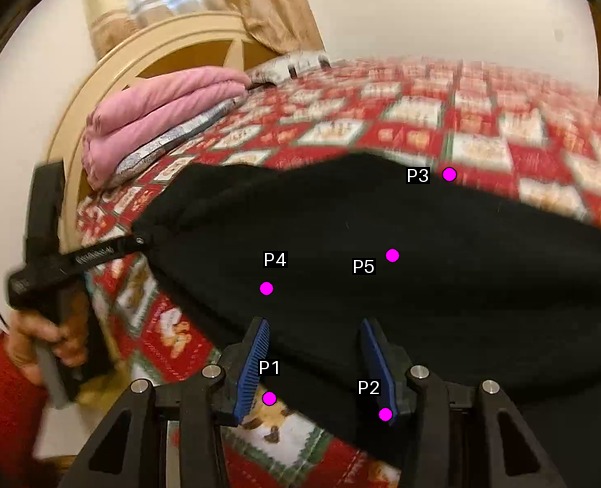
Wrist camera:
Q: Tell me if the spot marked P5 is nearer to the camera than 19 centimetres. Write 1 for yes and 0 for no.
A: 1
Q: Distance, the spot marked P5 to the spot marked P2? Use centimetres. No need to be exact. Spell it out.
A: nine centimetres
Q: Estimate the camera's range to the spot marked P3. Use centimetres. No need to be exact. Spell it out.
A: nineteen centimetres
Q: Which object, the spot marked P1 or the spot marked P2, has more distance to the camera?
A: the spot marked P1
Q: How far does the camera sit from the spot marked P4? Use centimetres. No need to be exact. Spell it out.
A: fifteen centimetres
